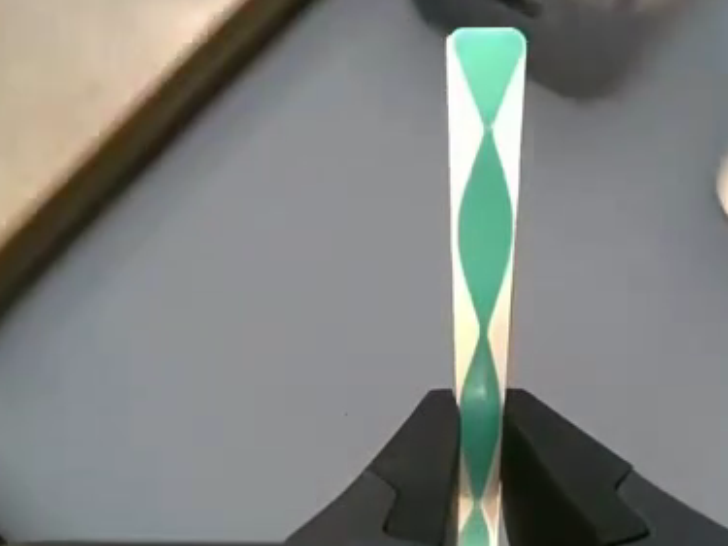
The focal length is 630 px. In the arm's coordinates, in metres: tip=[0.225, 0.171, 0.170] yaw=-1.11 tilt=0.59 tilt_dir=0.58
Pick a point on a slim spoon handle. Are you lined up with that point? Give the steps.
Slim spoon handle: at (486, 241)
Going straight down, the gripper lands at: (473, 440)
Error right in the image: about 0.002 m
Error up in the image: about 0.020 m
Image right, in the arm's axes = (cos(yaw), sin(yaw)) = (cos(-1.11), sin(-1.11)) = (0.445, -0.896)
Image up, in the arm's axes = (-sin(yaw), cos(yaw)) = (0.896, 0.445)
Move = error right * image right + error up * image up = 0.002 * (0.445, -0.896) + 0.020 * (0.896, 0.445) = (0.019, 0.007) m
Goal = tip + move = (0.225, 0.171) + (0.019, 0.007) = (0.244, 0.178) m
Length of the move = sqrt(0.019^2 + 0.007^2) = 0.02025 m
Lined up (within 0.02 m)? 0.02025 >= 0.02, so no
